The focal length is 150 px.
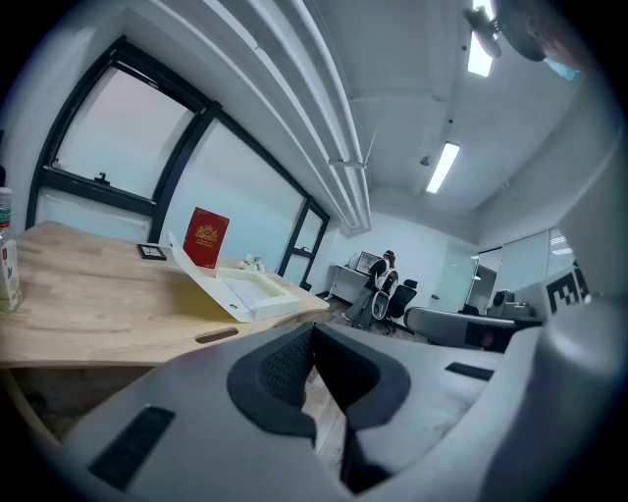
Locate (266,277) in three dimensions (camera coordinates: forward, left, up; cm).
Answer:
(73.0, 22.9, -13.4)

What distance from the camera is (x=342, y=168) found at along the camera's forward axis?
1.552 metres

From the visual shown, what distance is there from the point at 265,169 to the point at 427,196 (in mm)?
3796

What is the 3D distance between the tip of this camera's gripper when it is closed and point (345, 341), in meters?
0.033

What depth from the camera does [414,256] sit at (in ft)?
10.009

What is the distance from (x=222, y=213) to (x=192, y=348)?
1.260 m

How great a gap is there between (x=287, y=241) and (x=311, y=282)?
119.4cm

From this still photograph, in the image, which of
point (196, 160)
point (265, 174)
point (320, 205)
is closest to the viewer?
point (196, 160)

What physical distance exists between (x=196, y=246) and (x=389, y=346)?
0.806 m

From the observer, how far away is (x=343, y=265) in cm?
361.3

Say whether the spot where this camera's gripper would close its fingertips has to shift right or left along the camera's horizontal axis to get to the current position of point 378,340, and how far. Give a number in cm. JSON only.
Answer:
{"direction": "right", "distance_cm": 3.0}

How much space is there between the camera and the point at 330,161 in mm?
1477

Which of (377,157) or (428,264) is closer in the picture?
(377,157)

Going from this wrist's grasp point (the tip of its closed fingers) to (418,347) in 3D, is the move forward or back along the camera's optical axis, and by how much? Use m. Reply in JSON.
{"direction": "back", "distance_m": 0.056}

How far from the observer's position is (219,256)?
132.8cm

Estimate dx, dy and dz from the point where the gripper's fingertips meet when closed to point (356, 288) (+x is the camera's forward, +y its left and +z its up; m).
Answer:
(3.218, -1.047, -0.815)

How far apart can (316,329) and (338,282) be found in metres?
3.529

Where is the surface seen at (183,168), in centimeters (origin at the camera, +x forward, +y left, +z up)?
(74.8, 87.1, 57.3)

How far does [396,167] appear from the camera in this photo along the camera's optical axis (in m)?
2.582

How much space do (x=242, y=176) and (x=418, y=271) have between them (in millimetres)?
3735

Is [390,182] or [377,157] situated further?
[390,182]

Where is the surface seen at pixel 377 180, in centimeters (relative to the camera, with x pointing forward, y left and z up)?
(336.0, -166.0, 179.2)

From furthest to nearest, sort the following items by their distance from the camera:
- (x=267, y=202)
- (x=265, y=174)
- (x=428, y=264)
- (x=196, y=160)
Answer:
(x=428, y=264)
(x=267, y=202)
(x=265, y=174)
(x=196, y=160)

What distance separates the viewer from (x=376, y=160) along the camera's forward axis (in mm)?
2657

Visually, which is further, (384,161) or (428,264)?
(428,264)

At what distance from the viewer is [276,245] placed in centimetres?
202.4

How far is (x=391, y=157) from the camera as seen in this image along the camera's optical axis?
93.92 inches
